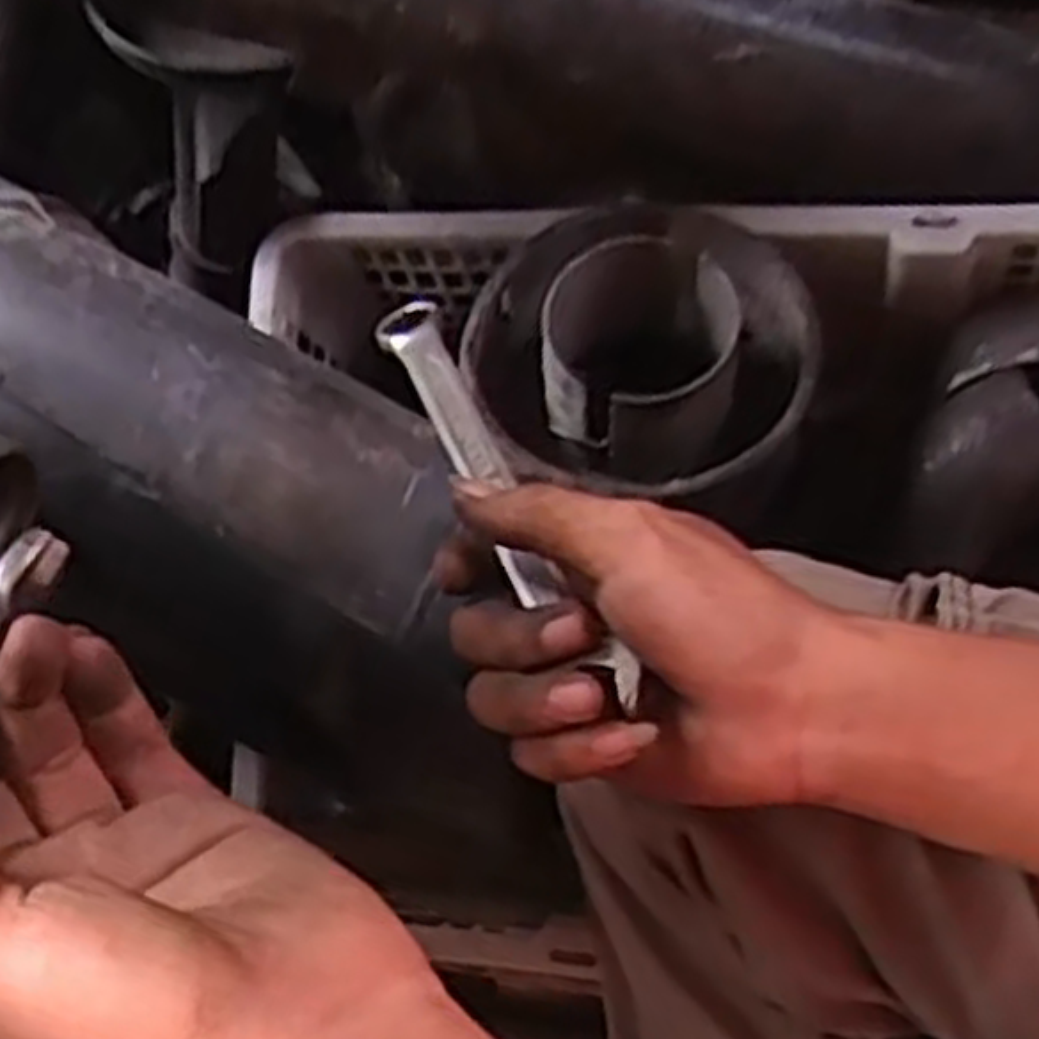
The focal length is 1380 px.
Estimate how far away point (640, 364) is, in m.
0.560
